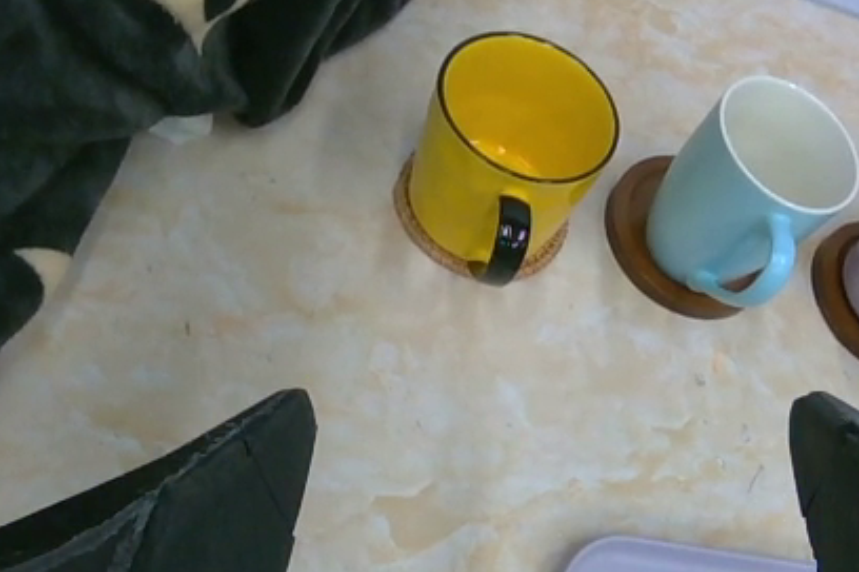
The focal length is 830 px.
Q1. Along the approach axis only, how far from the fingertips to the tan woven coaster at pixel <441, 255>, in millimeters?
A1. 214

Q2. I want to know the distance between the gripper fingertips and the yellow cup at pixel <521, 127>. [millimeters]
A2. 313

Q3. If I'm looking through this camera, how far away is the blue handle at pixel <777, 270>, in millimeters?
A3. 377

